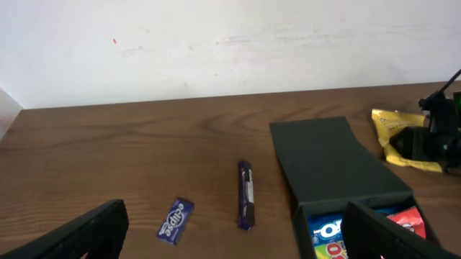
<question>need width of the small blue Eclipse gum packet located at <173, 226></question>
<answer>1.5 in</answer>
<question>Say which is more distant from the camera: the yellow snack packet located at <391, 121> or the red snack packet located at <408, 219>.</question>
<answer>The yellow snack packet</answer>
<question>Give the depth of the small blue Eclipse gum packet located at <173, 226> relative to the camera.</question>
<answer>16.9 in</answer>
